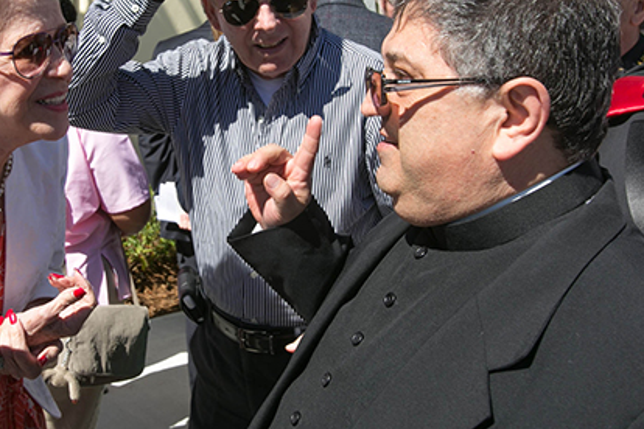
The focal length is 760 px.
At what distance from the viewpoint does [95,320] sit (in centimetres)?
259

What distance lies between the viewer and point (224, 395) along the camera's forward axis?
8.95 feet

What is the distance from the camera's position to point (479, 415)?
1288 mm

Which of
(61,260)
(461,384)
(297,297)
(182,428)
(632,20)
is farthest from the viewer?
(182,428)

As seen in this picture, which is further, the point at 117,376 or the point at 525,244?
the point at 117,376

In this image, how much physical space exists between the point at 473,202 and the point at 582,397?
1.47ft

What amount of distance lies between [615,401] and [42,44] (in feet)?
5.29

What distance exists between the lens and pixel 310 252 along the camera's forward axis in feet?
6.70

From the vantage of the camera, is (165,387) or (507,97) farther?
(165,387)

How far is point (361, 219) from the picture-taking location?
8.70ft

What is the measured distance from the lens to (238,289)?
2.59 m

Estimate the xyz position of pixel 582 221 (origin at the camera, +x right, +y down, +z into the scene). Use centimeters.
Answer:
(47, 1, 144)

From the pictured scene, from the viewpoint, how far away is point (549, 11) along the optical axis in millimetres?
1453

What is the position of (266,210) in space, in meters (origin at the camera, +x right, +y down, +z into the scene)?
(-0.15, -0.01, 2.07)

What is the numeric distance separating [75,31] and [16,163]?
1.46 feet

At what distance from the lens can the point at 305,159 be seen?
2022 millimetres

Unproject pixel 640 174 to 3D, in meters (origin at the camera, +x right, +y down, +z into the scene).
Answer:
(0.84, -0.11, 2.16)

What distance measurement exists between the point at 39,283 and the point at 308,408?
3.63 feet

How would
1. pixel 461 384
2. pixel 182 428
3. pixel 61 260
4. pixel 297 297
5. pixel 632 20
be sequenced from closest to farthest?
pixel 461 384, pixel 297 297, pixel 61 260, pixel 632 20, pixel 182 428

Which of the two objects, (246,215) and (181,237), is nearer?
(246,215)

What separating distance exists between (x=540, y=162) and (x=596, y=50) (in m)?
0.23

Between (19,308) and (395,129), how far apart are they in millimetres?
1317

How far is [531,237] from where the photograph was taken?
1510mm
